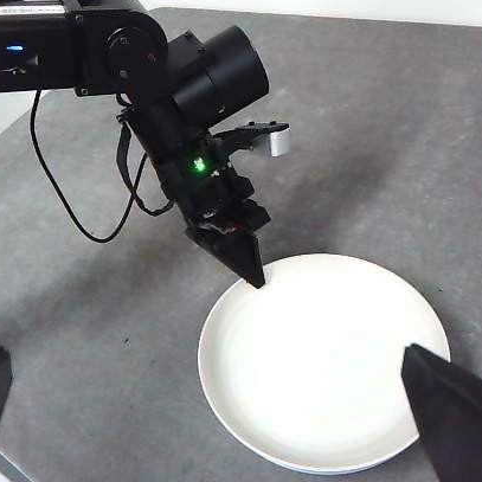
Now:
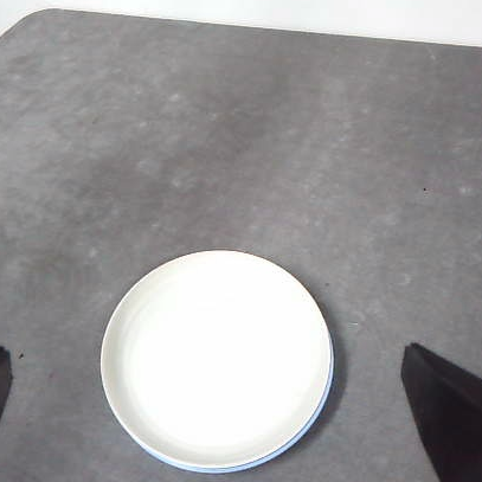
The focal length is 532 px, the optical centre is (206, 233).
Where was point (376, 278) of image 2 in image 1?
out of view
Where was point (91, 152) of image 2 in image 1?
hidden
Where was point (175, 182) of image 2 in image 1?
[279, 179]
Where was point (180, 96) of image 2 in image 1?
[287, 91]
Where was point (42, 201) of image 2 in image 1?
[148, 194]
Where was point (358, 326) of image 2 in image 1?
[473, 337]
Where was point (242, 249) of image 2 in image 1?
[346, 249]
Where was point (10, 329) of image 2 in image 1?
[116, 314]
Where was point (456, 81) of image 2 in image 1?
out of view
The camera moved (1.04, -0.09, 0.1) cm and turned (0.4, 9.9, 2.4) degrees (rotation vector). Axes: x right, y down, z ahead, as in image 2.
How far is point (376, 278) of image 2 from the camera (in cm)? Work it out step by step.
Same point in image 1: out of view, so can't triangulate
Depth by eye ~ 52.3 cm
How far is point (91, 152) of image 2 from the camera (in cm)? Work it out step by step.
Same point in image 1: hidden, so can't triangulate
Depth by eye ~ 72.0 cm
